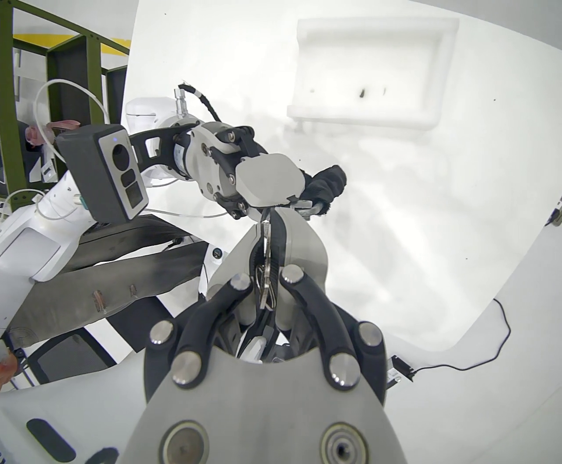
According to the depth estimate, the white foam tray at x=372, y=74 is 353 mm from the camera.
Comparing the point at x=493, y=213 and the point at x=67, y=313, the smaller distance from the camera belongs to the point at x=493, y=213.
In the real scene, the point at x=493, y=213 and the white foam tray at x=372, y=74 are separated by 328 mm, point to point.
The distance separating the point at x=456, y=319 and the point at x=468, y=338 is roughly 924 mm.
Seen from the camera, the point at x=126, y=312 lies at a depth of 1059 mm.
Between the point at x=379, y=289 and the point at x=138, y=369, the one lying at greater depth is the point at x=379, y=289.
